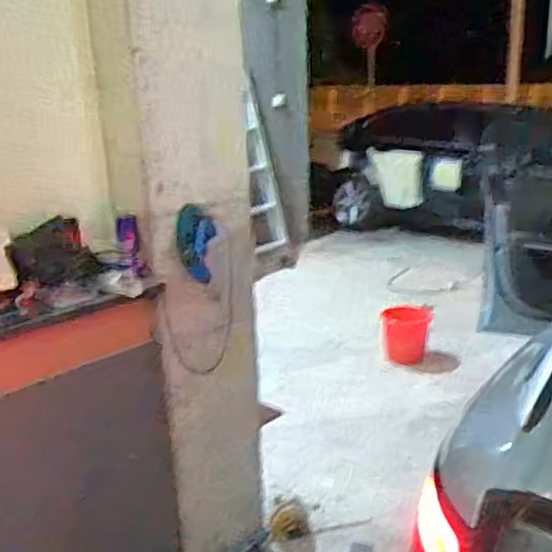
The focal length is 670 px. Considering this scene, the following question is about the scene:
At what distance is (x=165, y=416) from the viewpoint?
7.509ft

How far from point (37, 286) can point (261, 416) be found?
1061 mm

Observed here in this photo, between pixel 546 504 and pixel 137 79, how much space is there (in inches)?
61.04

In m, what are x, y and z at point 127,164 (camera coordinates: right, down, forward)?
(-0.443, -0.331, 2.047)

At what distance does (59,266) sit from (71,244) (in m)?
0.078

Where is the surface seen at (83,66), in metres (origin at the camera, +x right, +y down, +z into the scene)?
(-0.553, -0.599, 1.985)

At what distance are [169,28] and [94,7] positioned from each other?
0.727 ft

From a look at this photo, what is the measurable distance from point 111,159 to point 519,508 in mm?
1512

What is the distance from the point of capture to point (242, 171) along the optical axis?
7.346 feet

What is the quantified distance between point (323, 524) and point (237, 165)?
5.079 feet

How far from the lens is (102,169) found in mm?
2013

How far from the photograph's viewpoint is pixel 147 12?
190.0 cm

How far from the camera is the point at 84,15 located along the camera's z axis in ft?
6.436

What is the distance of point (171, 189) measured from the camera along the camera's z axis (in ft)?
6.729

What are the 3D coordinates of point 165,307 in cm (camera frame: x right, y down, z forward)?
(-35.1, 10.2, 213.9)

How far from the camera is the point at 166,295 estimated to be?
2128 millimetres

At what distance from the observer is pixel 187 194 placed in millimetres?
2103

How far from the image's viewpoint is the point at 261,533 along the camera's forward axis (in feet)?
8.450
